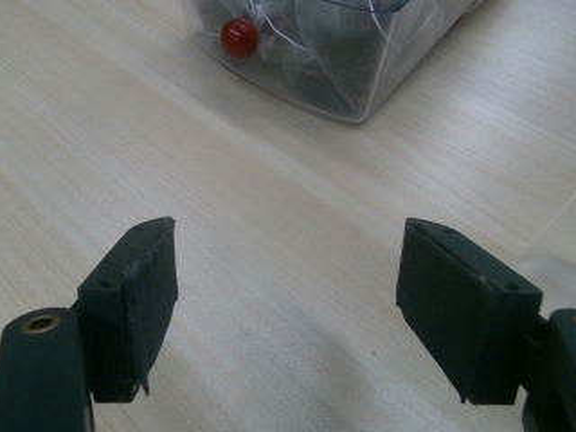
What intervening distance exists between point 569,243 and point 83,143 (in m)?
0.211

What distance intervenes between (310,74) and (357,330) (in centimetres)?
11.1

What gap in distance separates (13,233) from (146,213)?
5.0 cm

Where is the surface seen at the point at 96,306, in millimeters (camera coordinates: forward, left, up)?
(63, 32, -15)

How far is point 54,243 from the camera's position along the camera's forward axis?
0.139 m

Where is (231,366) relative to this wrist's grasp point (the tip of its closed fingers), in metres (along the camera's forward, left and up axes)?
(0.012, 0.016, -0.042)

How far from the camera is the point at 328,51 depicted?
162 mm

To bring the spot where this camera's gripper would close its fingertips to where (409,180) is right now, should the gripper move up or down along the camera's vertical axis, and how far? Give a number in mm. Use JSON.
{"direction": "up", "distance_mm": 22}

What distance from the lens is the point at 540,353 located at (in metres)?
0.067

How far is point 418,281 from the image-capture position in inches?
3.57

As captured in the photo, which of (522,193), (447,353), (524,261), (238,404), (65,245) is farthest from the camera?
(522,193)

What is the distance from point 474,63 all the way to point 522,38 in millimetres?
55

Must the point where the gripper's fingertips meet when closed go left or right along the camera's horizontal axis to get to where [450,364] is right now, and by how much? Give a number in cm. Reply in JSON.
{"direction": "right", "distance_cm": 3.3}

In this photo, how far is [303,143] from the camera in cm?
18.3

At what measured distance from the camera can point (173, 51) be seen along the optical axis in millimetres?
213

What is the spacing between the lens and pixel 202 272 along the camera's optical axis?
14.1 cm

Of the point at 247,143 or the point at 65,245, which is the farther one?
the point at 247,143

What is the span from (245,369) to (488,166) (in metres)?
0.144

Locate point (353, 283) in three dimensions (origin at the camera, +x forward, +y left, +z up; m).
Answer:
(0.147, -0.024, -0.025)

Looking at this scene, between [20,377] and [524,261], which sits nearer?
[20,377]

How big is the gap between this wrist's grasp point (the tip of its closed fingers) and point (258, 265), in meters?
0.036

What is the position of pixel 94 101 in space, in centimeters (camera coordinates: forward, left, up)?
(18.3, 9.5, 5.6)

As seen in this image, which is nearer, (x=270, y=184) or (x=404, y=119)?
(x=270, y=184)

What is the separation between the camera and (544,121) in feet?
0.710

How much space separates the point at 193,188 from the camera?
16.1cm

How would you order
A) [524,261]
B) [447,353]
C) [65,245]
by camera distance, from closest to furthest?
[447,353], [65,245], [524,261]

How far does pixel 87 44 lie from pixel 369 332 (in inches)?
8.22
